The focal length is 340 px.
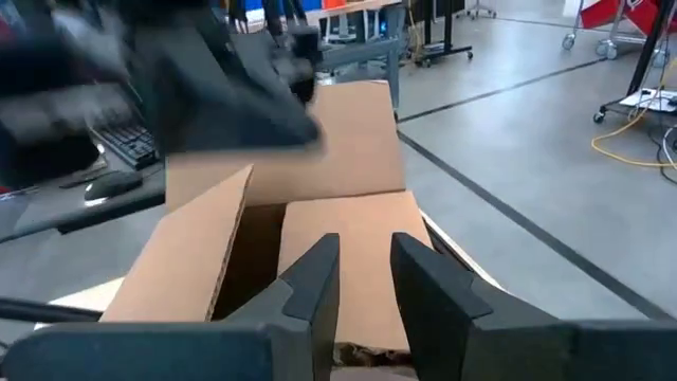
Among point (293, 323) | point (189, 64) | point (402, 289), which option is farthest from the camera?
point (189, 64)

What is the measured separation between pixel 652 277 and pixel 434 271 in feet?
5.149

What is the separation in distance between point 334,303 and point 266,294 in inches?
0.89

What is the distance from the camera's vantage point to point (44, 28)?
0.123m

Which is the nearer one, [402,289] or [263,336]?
[263,336]

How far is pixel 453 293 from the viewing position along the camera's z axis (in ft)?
0.219

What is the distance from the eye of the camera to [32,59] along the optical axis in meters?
0.125

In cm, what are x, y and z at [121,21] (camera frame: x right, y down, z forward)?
(-7.9, -6.2, 12.4)

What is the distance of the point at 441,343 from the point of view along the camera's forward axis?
7.0 centimetres

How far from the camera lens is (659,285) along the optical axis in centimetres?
116.0

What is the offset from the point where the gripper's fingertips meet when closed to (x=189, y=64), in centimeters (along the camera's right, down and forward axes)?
(-6.7, -6.8, 2.2)

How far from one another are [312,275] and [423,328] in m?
0.029

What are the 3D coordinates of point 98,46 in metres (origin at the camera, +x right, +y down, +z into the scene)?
(-0.091, -0.056, 0.129)

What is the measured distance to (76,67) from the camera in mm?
134

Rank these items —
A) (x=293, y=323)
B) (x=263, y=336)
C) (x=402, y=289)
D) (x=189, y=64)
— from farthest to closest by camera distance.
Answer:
(x=189, y=64)
(x=402, y=289)
(x=293, y=323)
(x=263, y=336)

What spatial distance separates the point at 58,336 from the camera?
34mm

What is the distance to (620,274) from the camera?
120.7 centimetres

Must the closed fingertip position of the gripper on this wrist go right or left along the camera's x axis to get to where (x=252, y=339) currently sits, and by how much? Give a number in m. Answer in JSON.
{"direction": "left", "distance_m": 0.019}

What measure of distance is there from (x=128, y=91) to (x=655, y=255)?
1704 mm

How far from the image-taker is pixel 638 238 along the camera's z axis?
51.85 inches

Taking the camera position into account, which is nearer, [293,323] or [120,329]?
[120,329]

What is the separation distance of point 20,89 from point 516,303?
0.176 meters

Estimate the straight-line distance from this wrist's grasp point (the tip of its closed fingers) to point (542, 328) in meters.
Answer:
0.069

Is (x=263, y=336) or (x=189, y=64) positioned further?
(x=189, y=64)

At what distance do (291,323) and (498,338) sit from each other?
0.032 metres

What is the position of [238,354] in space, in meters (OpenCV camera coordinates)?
(-0.010, 0.016, 0.034)
